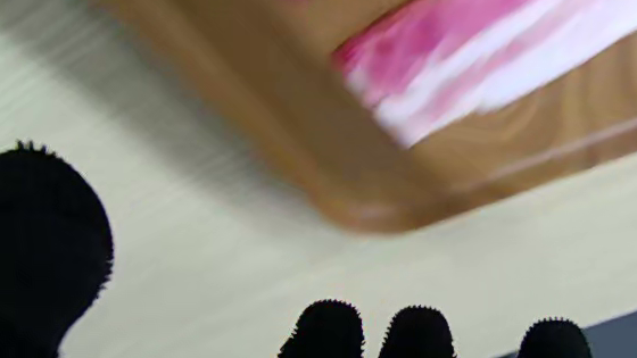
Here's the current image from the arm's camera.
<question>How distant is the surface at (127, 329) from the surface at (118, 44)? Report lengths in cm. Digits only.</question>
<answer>21</answer>
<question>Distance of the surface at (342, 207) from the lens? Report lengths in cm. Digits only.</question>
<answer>30</answer>
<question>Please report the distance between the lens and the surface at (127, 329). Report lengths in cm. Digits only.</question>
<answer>38</answer>
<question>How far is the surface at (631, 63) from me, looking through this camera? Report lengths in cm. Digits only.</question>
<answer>24</answer>
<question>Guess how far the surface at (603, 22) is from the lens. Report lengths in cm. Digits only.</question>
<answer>22</answer>
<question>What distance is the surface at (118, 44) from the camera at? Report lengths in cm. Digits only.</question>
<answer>23</answer>
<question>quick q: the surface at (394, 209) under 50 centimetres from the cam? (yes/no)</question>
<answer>Yes</answer>
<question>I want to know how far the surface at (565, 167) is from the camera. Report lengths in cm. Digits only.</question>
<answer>28</answer>
